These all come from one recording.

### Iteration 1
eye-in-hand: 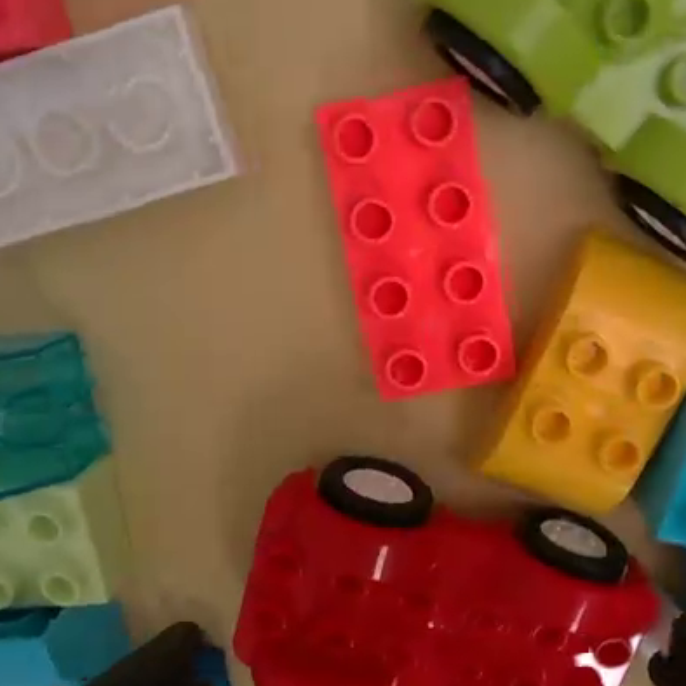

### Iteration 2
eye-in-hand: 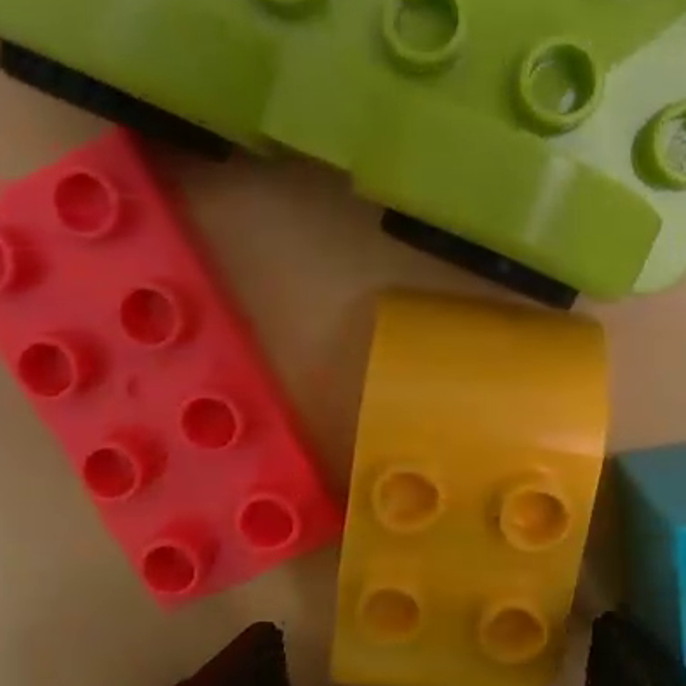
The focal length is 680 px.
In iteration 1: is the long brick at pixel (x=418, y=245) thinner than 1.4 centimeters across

No

